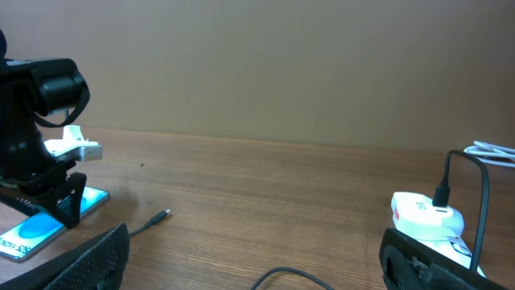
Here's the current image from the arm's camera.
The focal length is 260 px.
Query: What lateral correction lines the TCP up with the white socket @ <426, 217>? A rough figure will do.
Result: Probably 0.20 m to the right.
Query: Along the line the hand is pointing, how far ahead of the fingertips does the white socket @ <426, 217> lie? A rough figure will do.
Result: The white socket @ <426, 217> is 0.17 m ahead.
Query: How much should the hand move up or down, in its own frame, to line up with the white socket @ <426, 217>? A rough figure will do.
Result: Move the gripper 0.13 m down.
